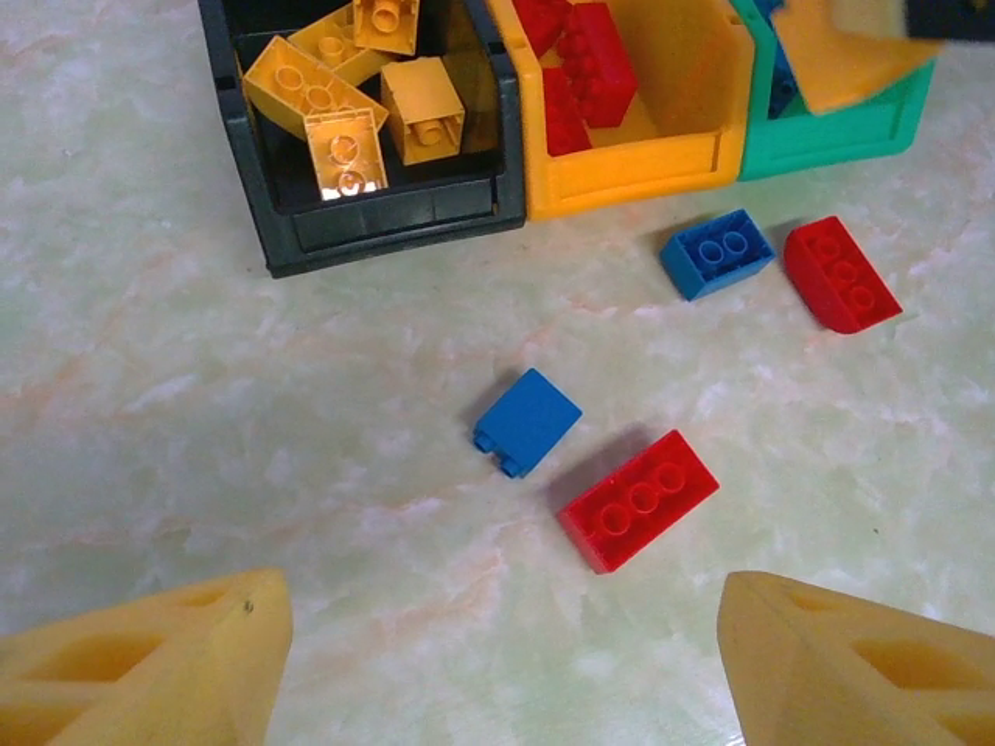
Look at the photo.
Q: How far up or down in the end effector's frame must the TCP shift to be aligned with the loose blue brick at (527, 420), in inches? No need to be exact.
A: down 3 inches
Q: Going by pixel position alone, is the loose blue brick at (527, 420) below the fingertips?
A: no
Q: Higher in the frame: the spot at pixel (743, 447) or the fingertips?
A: the spot at pixel (743, 447)
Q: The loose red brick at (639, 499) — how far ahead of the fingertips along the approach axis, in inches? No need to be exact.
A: about 5 inches
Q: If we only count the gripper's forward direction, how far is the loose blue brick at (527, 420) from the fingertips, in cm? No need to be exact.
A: about 16 centimeters
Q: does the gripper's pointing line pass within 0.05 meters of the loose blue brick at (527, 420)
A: no
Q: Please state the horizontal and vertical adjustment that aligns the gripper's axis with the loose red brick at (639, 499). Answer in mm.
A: right 57 millimeters and down 103 millimeters
